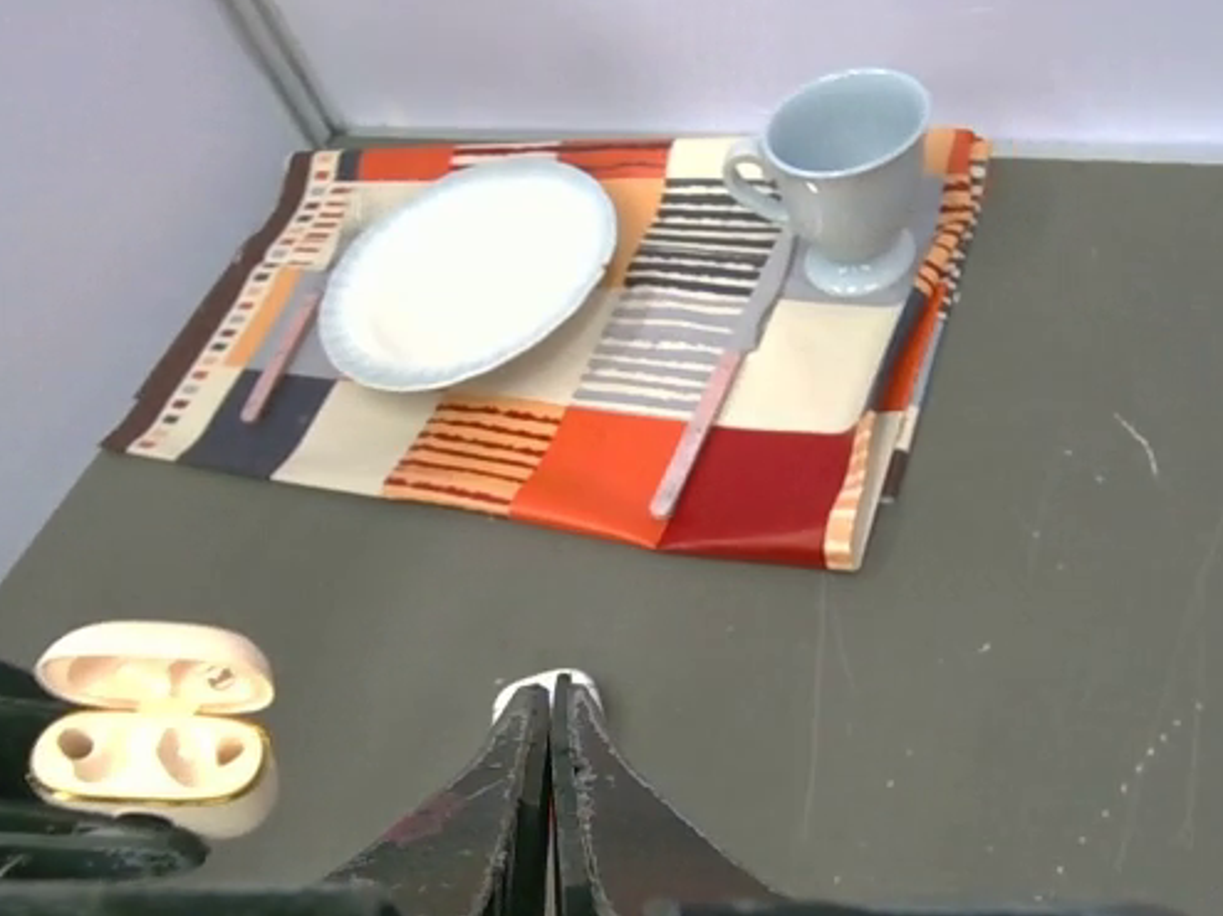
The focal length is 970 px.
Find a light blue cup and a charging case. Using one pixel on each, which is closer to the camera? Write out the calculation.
Light blue cup: pixel (838, 149), depth ~ 53.8 cm
Charging case: pixel (157, 743), depth ~ 21.9 cm
Comparison: 21.9 < 53.8
Answer: charging case
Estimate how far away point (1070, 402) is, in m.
0.490
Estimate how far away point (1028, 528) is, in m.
0.463
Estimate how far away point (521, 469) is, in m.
0.574
